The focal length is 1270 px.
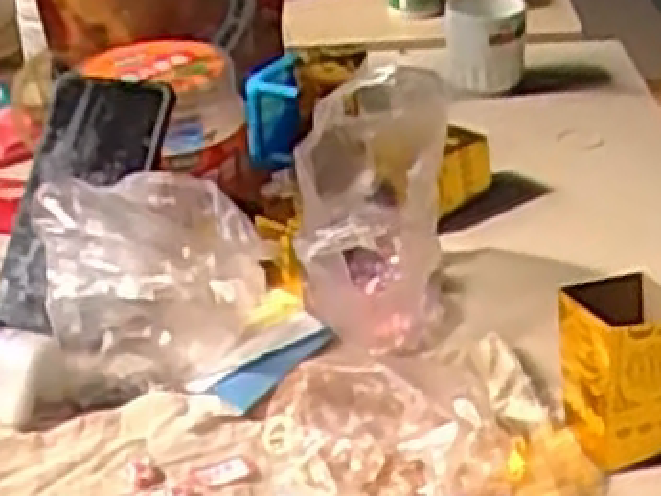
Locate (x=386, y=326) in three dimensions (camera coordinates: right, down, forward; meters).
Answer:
(0.031, 0.044, 0.714)

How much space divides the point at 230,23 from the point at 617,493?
1.775 ft

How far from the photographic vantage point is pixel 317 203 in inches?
28.28

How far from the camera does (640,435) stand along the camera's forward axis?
0.604m

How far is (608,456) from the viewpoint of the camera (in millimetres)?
613

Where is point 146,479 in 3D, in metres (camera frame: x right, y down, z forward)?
(-0.087, 0.111, 0.620)

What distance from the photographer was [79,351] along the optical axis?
0.705m

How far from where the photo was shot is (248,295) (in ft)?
2.220

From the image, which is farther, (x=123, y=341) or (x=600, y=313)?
(x=123, y=341)

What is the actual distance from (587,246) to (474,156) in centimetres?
9.9

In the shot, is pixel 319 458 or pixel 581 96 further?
pixel 581 96

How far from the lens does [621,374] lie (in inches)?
23.35

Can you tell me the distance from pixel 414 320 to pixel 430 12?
530 millimetres

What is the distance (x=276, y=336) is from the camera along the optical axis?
2.362 ft

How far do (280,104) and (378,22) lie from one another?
1.023ft

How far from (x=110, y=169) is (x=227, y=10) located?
28.0 centimetres

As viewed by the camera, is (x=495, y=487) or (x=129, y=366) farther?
(x=129, y=366)

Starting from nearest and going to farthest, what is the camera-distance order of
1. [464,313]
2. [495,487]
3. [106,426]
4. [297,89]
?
1. [495,487]
2. [106,426]
3. [464,313]
4. [297,89]

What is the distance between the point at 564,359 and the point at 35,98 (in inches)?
19.46

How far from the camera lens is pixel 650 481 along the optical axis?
1.988 feet

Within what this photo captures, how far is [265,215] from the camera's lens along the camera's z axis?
2.528ft

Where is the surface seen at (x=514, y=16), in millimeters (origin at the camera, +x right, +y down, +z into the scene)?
(146, -184, 1003)

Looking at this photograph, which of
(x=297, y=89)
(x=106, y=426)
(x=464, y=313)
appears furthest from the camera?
(x=297, y=89)
